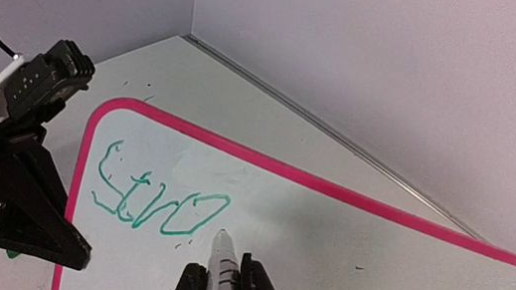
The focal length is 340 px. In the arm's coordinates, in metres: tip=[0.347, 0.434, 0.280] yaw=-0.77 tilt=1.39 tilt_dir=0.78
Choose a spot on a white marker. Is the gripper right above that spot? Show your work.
White marker: at (224, 277)
Spot straight below the gripper: (229, 276)
Gap right in the image ≈ -0.004 m
Gap up in the image ≈ -0.006 m
Image right, in the arm's axes = (cos(yaw), sin(yaw)) = (cos(-0.77), sin(-0.77)) = (0.718, -0.696)
Image up, in the arm's axes = (-sin(yaw), cos(yaw)) = (0.696, 0.718)
Move = gap right × image right + gap up × image up = -0.004 × (0.718, -0.696) + (-0.006) × (0.696, 0.718) = (-0.007, -0.002) m
New position = tip + move = (0.347, 0.434) + (-0.007, -0.002) = (0.340, 0.432) m
Distance to move = √((-0.007)² + (-0.002)²) = 0.007 m
Lined up (within 0.02 m)? 0.007 < 0.02, so yes
